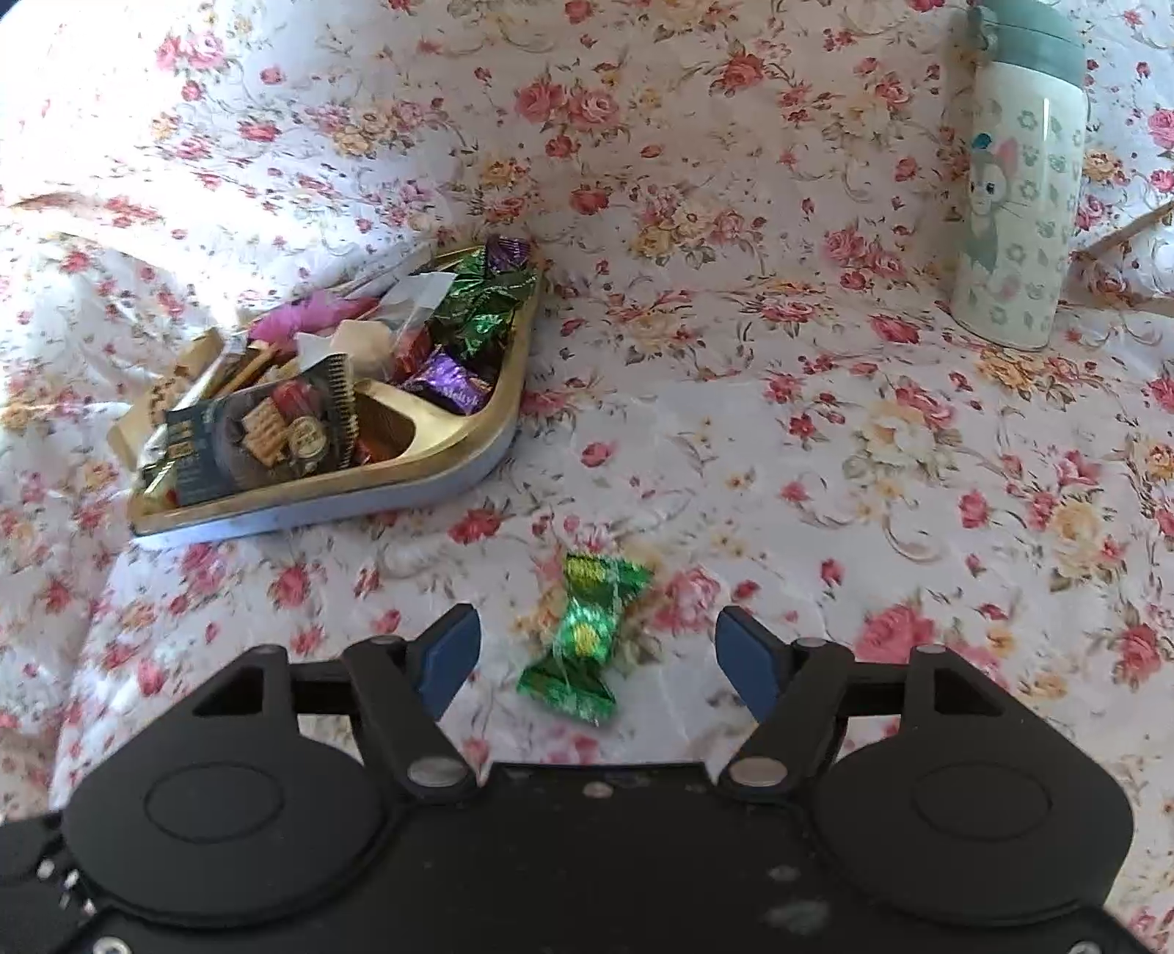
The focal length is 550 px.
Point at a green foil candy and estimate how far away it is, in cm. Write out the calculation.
Pixel: (584, 635)
Edge pixels: (559, 713), (620, 557)
Size in the image = sqrt((620 - 559)^2 + (713 - 557)^2) = 168 px
Physical size: about 5.8 cm
Distance from the camera = focal length * physical size / size in the image = 550 * 5.8 / 168 = 19.0 cm
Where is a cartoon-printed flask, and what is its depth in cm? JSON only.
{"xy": [1021, 184], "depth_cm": 17.5}
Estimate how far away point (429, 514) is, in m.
0.237
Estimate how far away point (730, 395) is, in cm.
23.8
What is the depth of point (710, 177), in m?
0.291
